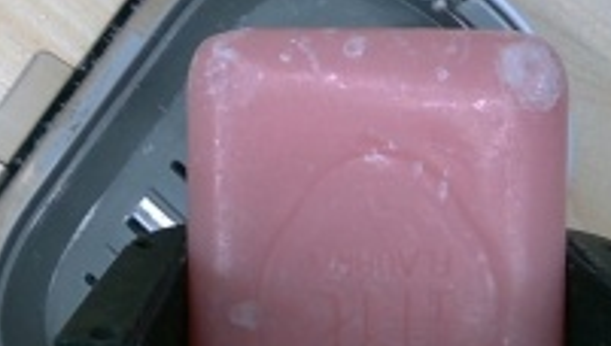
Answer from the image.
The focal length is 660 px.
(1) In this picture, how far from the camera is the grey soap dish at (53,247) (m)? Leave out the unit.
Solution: 0.145
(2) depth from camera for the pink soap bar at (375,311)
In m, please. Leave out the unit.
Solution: 0.074
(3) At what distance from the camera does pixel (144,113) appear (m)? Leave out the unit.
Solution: 0.142
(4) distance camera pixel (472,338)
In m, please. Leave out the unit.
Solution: 0.074
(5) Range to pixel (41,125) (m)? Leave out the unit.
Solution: 0.174
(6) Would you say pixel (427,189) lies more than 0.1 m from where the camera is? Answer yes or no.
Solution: No.
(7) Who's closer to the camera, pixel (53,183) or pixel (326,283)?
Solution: pixel (326,283)
